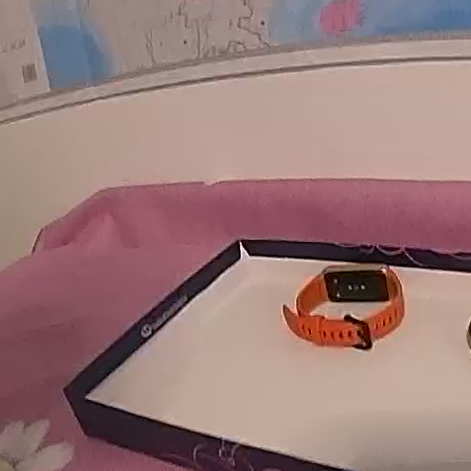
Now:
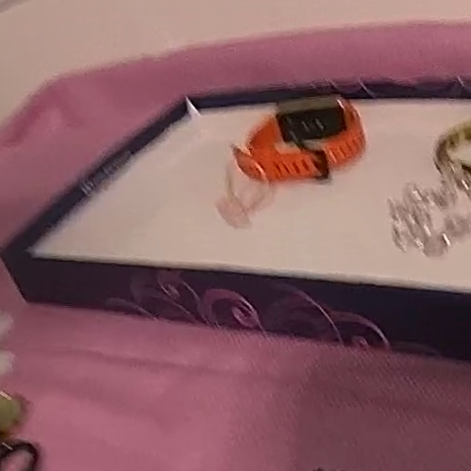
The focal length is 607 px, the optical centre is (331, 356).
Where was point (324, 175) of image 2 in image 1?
[365, 344]
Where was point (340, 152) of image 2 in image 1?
[381, 323]
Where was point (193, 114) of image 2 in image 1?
[244, 257]
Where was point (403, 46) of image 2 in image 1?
[444, 205]
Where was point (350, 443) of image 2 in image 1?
out of view
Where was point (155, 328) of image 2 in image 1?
out of view
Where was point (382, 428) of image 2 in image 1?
out of view
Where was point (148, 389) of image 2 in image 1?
out of view
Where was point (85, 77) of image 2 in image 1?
[139, 193]
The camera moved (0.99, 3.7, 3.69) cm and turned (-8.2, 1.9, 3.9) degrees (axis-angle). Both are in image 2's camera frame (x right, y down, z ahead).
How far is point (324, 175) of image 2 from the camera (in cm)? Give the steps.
Same point in image 1: (365, 344)
Lens distortion: too large to triangulate
Estimated depth ≈ 30.3 cm
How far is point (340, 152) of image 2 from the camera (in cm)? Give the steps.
Same point in image 1: (381, 323)
Lens distortion: too large to triangulate
Estimated depth ≈ 30.4 cm
